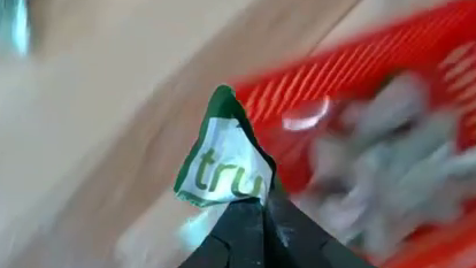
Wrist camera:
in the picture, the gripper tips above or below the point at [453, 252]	above
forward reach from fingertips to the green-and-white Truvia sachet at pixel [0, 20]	11cm
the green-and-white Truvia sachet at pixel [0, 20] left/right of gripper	left
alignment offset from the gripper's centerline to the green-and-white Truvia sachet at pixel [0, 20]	13cm to the left; 5cm up
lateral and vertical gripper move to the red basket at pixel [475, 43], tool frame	13cm to the right; 4cm up
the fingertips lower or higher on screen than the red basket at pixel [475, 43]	lower
